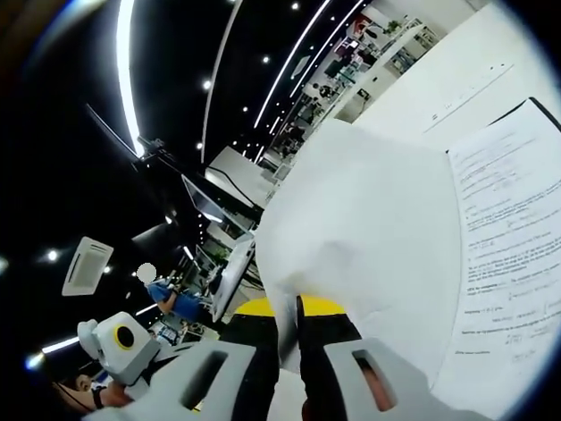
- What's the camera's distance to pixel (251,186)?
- 174.5 inches
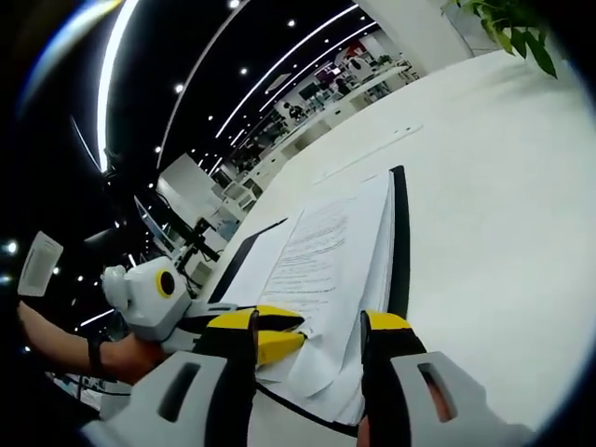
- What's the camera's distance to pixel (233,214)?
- 141.8 inches
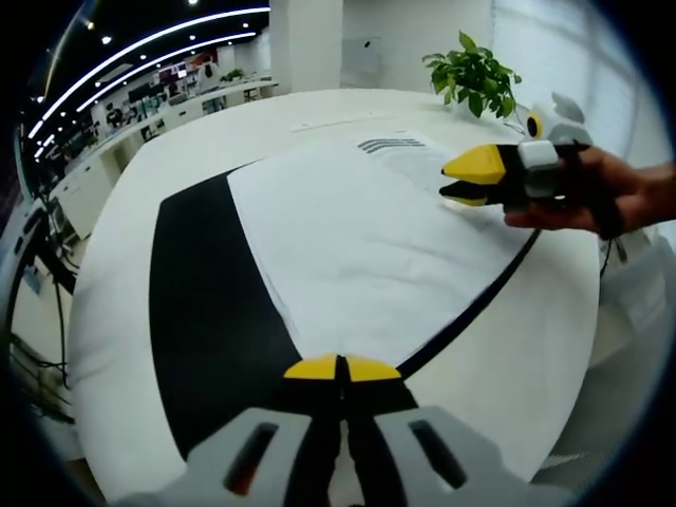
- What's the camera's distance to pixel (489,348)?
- 4.8 inches
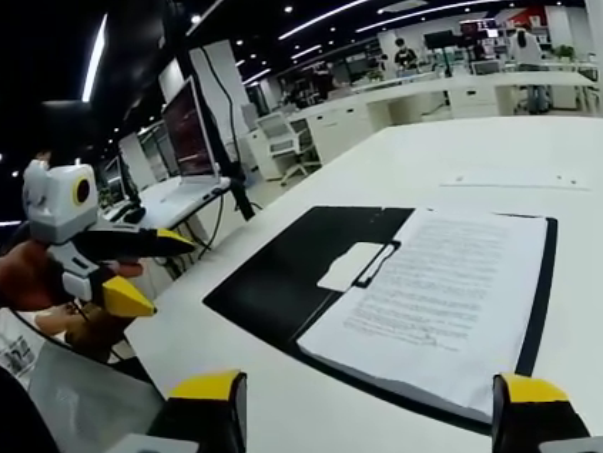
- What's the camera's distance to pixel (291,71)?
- 204.7 inches
